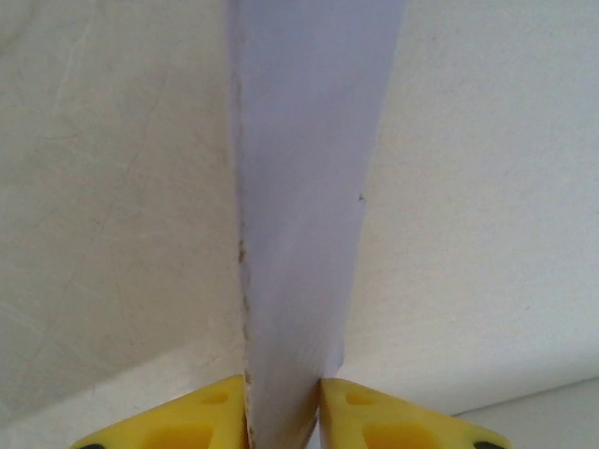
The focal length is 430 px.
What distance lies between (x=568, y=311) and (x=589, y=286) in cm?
1.6

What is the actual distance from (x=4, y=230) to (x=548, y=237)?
0.576 feet

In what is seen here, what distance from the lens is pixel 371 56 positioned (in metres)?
0.114

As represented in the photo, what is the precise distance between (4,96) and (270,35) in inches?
2.29

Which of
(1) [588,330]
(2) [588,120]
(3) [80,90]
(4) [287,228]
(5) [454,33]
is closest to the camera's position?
(3) [80,90]

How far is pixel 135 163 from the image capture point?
0.314ft

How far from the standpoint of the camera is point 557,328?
175 mm

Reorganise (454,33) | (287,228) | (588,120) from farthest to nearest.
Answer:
(588,120), (454,33), (287,228)

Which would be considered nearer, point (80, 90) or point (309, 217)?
point (80, 90)

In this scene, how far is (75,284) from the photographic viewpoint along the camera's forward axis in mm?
93

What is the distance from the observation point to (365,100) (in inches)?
4.56

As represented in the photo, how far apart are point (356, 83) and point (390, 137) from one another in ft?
0.068

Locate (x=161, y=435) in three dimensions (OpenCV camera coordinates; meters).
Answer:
(-0.023, 0.035, 0.068)

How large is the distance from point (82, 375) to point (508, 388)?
0.155 meters

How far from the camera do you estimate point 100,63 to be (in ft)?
0.296

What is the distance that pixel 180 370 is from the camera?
10.7cm

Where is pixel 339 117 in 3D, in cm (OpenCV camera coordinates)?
(1.0, -2.8, 11.2)

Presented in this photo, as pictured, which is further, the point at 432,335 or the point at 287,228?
the point at 432,335

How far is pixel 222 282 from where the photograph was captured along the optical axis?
10.9cm

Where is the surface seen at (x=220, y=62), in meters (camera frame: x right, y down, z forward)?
(-0.019, -0.039, 0.101)

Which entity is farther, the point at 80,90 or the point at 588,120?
the point at 588,120

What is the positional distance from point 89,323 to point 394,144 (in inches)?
3.74

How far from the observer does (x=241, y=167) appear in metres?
0.104
